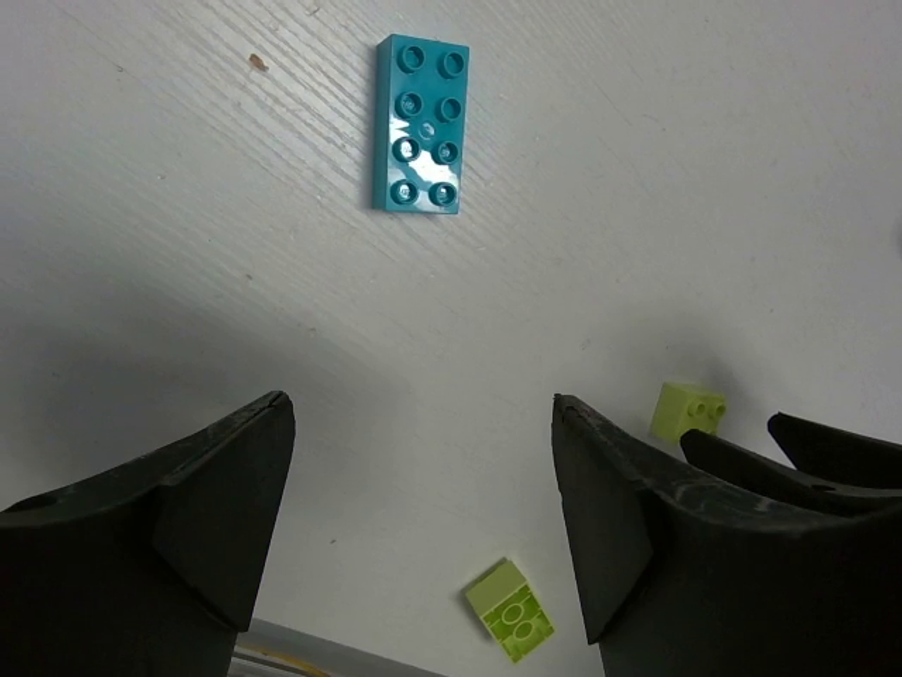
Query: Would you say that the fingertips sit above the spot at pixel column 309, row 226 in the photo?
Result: No.
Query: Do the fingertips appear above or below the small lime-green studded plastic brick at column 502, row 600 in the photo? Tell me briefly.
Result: In the photo, the fingertips are above the small lime-green studded plastic brick at column 502, row 600.
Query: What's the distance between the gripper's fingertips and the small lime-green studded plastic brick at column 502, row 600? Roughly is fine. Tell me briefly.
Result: The fingertips are 19cm from the small lime-green studded plastic brick at column 502, row 600.
